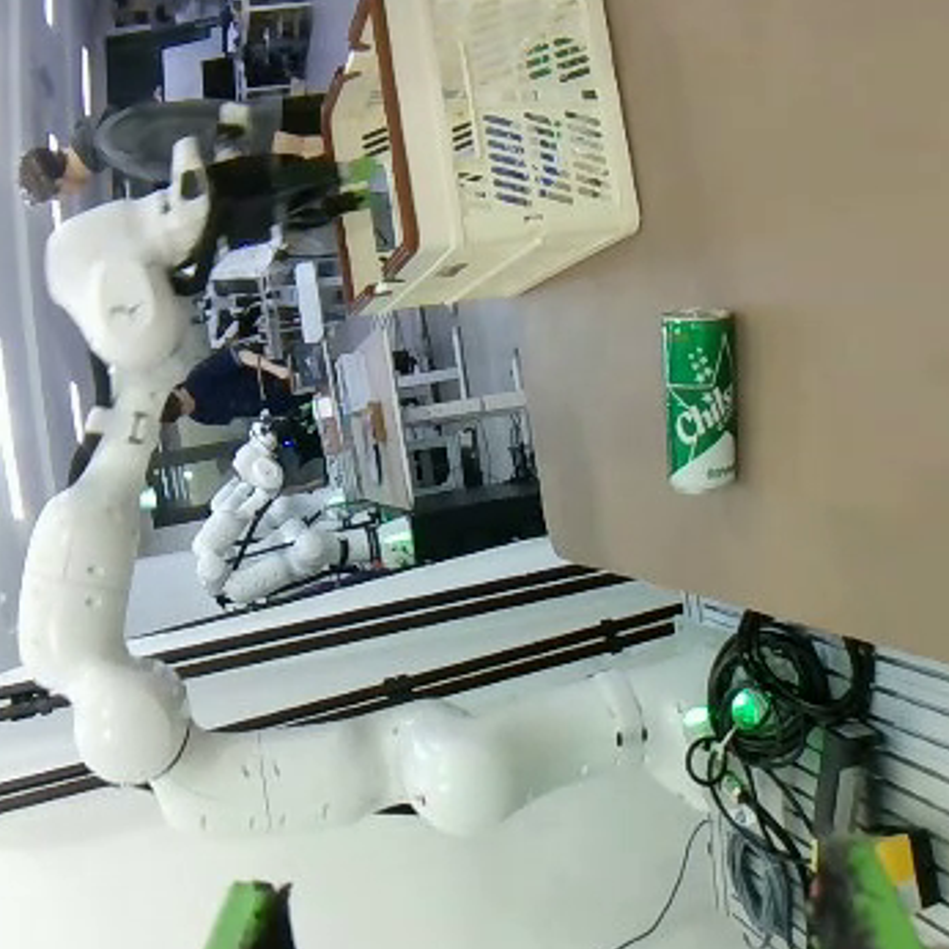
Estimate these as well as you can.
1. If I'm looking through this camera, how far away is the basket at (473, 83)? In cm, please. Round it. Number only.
73
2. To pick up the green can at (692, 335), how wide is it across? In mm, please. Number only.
49
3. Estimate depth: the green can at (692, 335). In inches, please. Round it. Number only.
27
